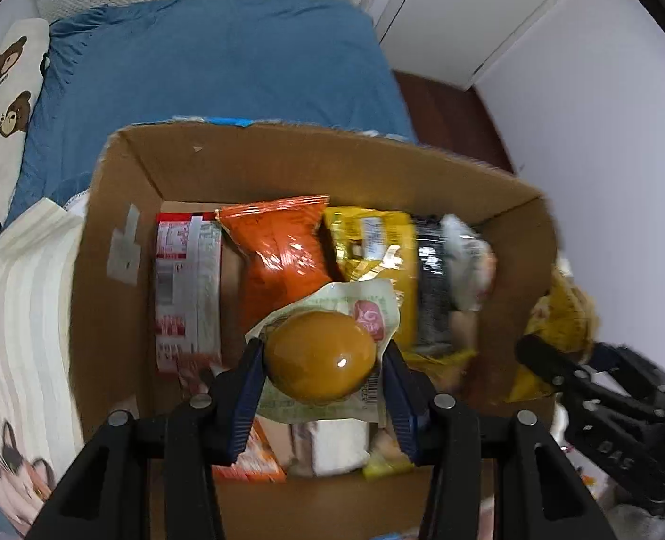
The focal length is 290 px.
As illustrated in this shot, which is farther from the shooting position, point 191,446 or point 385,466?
point 385,466

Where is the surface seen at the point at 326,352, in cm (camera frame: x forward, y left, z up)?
(9.6, 0.2, -2.8)

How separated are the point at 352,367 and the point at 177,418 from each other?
0.197ft

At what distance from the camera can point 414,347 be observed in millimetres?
224

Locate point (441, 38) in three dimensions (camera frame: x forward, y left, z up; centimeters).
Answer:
(109.7, -60.0, 123.0)

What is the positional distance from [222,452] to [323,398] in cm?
4.5

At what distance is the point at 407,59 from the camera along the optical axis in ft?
4.23

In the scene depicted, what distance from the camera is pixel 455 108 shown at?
4.869ft

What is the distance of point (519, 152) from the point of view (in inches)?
53.83

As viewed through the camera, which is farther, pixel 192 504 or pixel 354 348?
pixel 354 348

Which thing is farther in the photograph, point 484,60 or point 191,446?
point 484,60

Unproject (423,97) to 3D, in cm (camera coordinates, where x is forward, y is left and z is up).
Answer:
(141.3, -53.7, 99.7)

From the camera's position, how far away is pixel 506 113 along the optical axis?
53.30 inches

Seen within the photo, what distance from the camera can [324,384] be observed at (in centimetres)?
9.5

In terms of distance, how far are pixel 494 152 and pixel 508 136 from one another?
15.1 cm

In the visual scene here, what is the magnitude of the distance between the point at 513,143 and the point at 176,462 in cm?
192.9

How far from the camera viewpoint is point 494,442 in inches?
2.40

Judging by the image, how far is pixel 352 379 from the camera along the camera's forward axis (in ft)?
0.32

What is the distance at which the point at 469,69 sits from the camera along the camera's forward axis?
4.380 ft

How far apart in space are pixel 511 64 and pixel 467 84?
376mm

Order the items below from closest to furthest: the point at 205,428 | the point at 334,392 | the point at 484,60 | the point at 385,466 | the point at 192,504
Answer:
the point at 192,504
the point at 205,428
the point at 334,392
the point at 385,466
the point at 484,60

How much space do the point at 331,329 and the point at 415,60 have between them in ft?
5.84

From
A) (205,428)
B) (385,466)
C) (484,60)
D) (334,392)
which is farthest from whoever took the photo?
(484,60)
